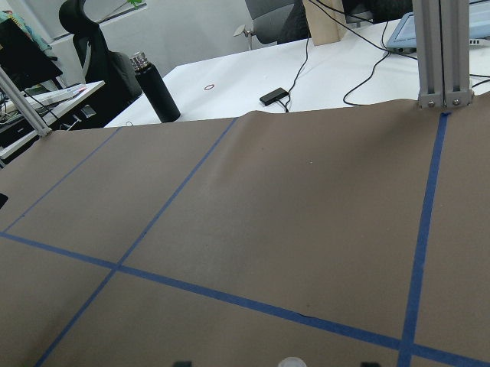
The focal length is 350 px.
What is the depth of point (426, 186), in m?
0.429
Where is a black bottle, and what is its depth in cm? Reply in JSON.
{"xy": [148, 76], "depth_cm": 107.3}
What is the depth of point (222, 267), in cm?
45.2
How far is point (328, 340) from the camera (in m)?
0.332
